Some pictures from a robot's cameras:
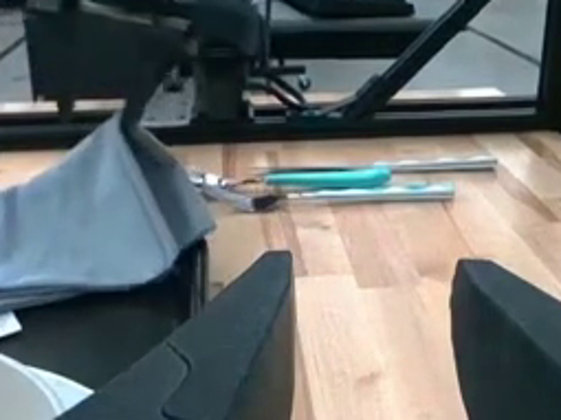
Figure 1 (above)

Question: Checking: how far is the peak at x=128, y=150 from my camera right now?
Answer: It's roughly 48.0 cm from the lens.

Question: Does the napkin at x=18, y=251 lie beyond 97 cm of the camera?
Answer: No

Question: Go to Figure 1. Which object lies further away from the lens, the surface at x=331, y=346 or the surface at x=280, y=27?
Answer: The more distant is the surface at x=280, y=27.

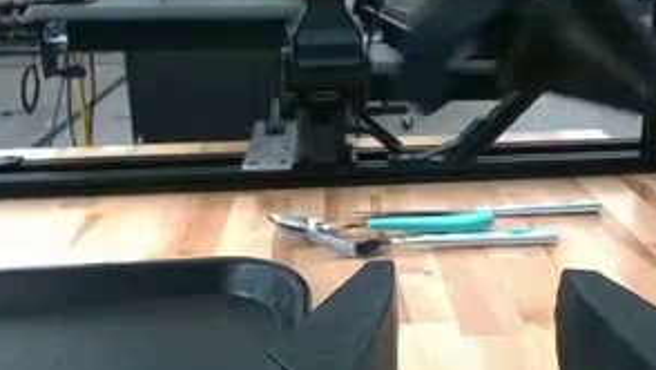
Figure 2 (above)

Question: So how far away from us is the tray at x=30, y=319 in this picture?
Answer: I'd say 50.3 cm.

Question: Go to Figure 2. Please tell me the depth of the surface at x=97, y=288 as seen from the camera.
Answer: That's 52.3 cm.

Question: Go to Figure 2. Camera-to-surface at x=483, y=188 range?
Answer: About 68.8 cm from the camera.

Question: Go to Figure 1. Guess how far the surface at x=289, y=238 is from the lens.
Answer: Roughly 53.0 cm.

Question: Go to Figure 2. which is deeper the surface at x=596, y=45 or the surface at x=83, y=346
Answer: The surface at x=83, y=346 lies farther out.

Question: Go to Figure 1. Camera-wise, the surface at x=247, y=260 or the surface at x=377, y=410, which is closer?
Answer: The surface at x=377, y=410 is nearer the lens.

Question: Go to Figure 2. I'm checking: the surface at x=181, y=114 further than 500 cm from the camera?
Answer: No

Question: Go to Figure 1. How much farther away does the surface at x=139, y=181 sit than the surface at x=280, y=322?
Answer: The gap is 38.1 cm.

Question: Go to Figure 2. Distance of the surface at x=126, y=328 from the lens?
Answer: 48.9 cm.

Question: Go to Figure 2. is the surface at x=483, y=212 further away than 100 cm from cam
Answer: No

